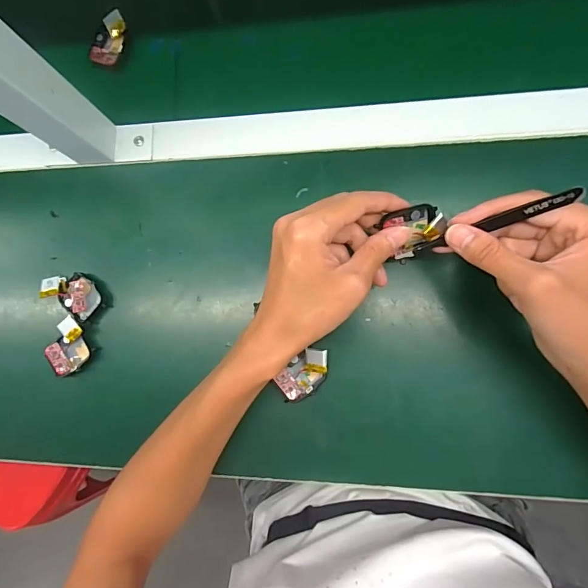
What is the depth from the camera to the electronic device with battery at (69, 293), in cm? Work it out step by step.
Opposite edges: (43, 279), (95, 311)
Real span across the line of sight ~ 6.1 cm
Span in the image = sqrt((95 - 43)**2 + (311 - 279)**2) = 61 px
Focal length ~ 410 px
Depth = focal length * real span / span in the image = 410 * 6.1 / 61 = 41.0 cm
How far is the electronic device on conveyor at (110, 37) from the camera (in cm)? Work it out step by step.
Opposite edges: (119, 10), (97, 64)
Real span across the line of sight ~ 6.1 cm
Span in the image = sqrt((119 - 97)**2 + (64 - 10)**2) = 58 px
Depth = focal length * real span / span in the image = 410 * 6.1 / 58 = 43.1 cm
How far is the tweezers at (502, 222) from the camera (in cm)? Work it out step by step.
Opposite edges: (422, 247), (584, 191)
Real span across the line of sight ~ 11.9 cm
Span in the image = sqrt((584 - 422)**2 + (247 - 191)**2) = 171 px
Depth = focal length * real span / span in the image = 410 * 11.9 / 171 = 28.5 cm
